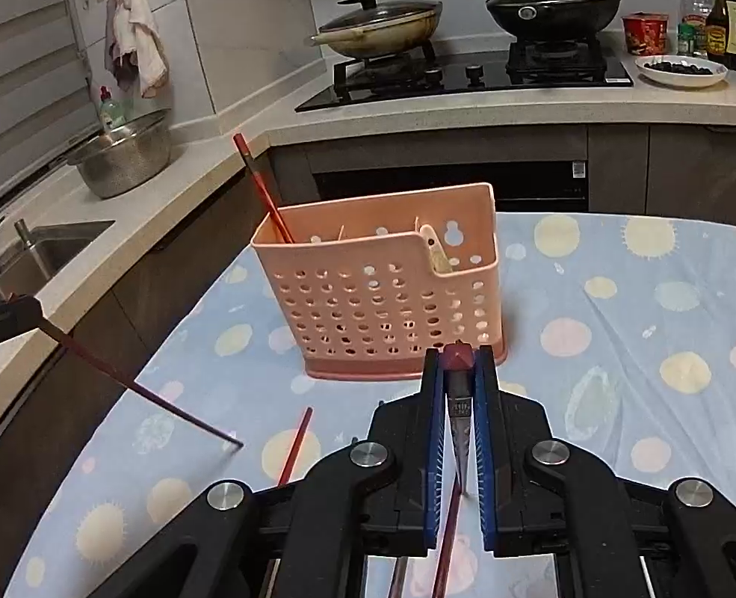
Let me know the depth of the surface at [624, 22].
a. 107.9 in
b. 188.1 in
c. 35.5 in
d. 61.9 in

c

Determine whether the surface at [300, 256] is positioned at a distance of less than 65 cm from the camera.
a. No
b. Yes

b

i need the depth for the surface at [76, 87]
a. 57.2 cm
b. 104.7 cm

b

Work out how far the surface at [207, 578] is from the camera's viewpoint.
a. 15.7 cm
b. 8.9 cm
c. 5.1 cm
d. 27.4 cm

c

